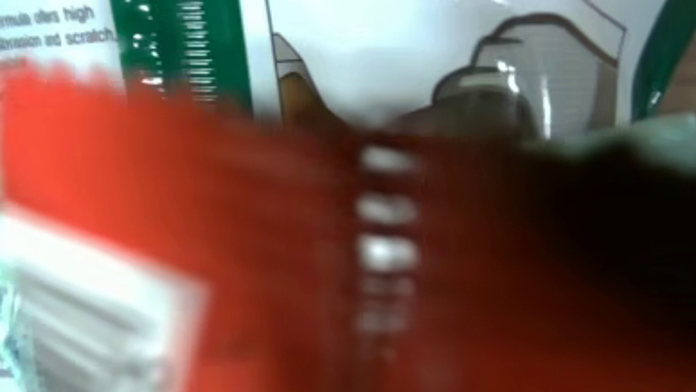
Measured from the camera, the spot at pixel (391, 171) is 10.8 centimeters away.
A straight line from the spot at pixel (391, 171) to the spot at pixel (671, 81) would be 5.1 centimeters long.
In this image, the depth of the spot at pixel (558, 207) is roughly 10.8 centimeters.
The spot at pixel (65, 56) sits 9.9 centimeters from the camera.
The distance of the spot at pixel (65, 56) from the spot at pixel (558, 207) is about 9.1 centimeters.
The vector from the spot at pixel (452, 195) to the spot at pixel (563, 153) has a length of 2.1 centimeters.
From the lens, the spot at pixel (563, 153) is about 10.7 centimeters away.
